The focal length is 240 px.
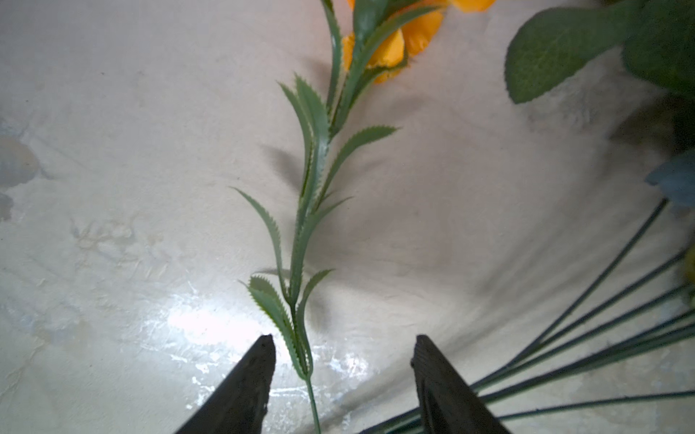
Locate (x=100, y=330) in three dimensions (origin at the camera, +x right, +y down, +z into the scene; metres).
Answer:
(-0.133, 0.060, 0.134)

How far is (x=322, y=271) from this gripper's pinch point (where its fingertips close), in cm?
4.1

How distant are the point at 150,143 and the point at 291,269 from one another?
92 mm

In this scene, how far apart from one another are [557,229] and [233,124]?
16.8 centimetres

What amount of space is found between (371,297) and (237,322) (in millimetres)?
73

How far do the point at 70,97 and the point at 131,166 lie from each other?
0.042 m

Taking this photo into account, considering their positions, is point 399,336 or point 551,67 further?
point 399,336

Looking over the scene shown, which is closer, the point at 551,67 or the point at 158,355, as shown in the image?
the point at 551,67

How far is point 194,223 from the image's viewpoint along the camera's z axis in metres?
0.126

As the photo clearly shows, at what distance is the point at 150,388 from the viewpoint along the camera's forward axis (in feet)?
0.451

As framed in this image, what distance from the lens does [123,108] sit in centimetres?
12.0

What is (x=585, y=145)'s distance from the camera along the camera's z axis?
117mm

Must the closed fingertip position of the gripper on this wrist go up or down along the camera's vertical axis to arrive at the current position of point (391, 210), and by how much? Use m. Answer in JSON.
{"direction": "up", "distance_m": 0.052}

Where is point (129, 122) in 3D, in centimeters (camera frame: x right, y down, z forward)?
(-10.6, -4.2, 12.1)

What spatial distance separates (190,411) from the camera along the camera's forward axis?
13.8cm

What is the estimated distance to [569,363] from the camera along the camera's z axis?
0.428 feet

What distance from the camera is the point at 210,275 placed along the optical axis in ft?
0.423

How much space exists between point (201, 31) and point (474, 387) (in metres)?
0.218

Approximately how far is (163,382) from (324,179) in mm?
139

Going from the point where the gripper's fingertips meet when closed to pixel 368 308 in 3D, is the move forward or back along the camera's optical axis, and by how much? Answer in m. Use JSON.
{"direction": "forward", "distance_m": 0.035}

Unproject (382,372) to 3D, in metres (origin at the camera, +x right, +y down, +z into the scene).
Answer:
(0.021, 0.081, 0.133)

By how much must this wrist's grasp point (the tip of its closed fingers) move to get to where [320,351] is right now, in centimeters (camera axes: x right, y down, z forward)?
(-1.2, 1.9, 3.8)

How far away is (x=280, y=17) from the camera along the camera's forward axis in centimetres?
11.4

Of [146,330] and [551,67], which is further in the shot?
[146,330]

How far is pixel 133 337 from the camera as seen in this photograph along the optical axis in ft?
0.440
